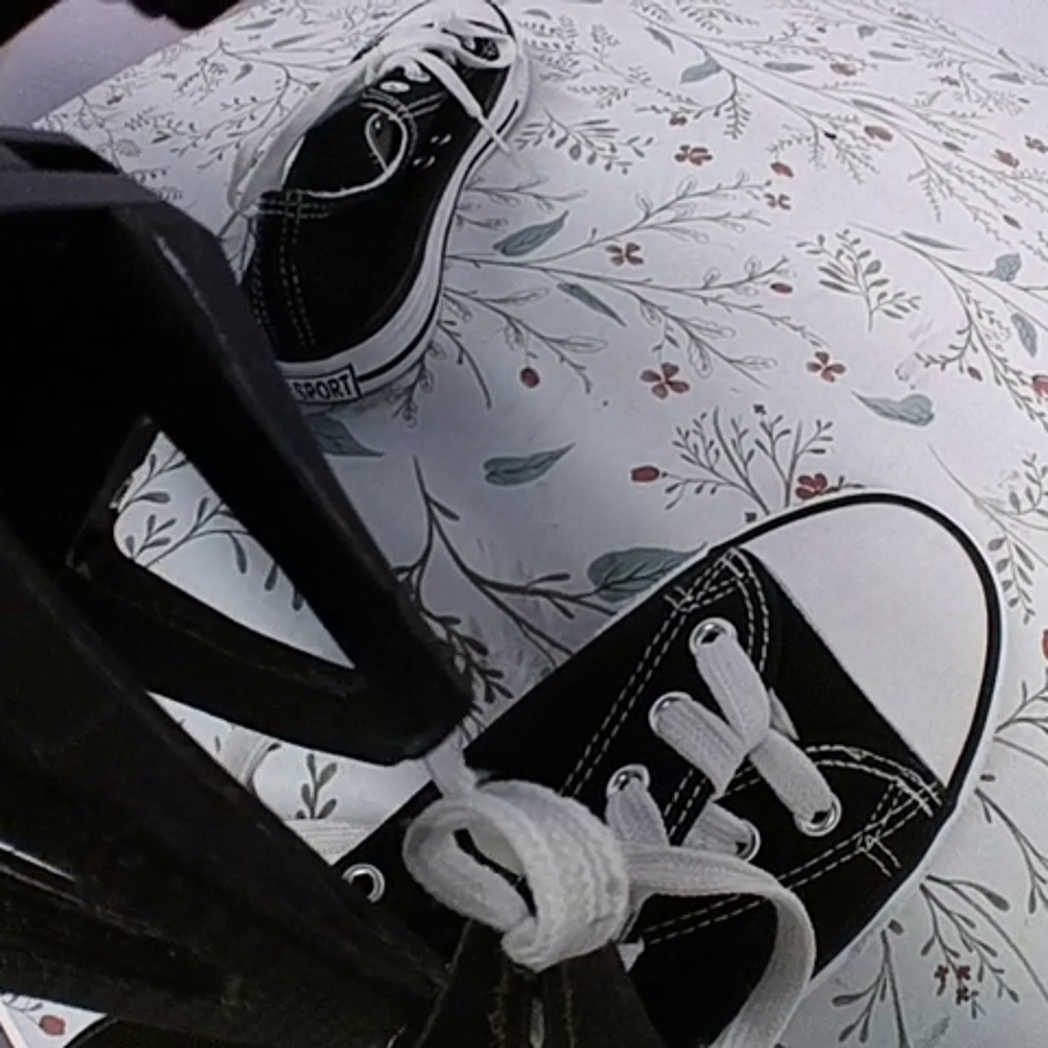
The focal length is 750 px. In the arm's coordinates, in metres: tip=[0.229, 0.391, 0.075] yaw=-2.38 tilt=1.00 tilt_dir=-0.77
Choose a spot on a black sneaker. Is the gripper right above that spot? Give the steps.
Black sneaker: pixel (832, 638)
Going straight down, the gripper lands at: (556, 914)
Gap right in the image ≈ 0.058 m
Gap up in the image ≈ 0.048 m
Image right, in the arm's axes = (cos(yaw), sin(yaw)) = (cos(-2.38), sin(-2.38)) = (-0.724, -0.690)
Image up, in the arm's axes = (-sin(yaw), cos(yaw)) = (0.690, -0.724)
Move = gap right * image right + gap up * image up = 0.058 * (-0.724, -0.690) + 0.048 * (0.690, -0.724) = (-0.009, -0.075) m
Goal = tip + move = (0.229, 0.391) + (-0.009, -0.075) = (0.220, 0.316) m
Length of the move = sqrt((-0.009)^2 + (-0.075)^2) = 0.076 m
Lined up (within 0.02 m)? 0.076 >= 0.02, so no
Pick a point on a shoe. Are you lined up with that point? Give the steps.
Shoe: pixel (380, 118)
Going straight down, the gripper lands at: (556, 914)
Gap right in the image ≈ -0.048 m
Gap up in the image ≈ 0.232 m
Image right, in the arm's axes = (cos(yaw), sin(yaw)) = (cos(-2.38), sin(-2.38)) = (-0.724, -0.690)
Image up, in the arm's axes = (-sin(yaw), cos(yaw)) = (0.690, -0.724)
Move = gap right * image right + gap up * image up = -0.048 * (-0.724, -0.690) + 0.232 * (0.690, -0.724) = (0.195, -0.135) m
Goal = tip + move = (0.229, 0.391) + (0.195, -0.135) = (0.424, 0.256) m
Length of the move = sqrt(0.195^2 + (-0.135)^2) = 0.237 m
Lined up (within 0.02 m)? 0.237 >= 0.02, so no
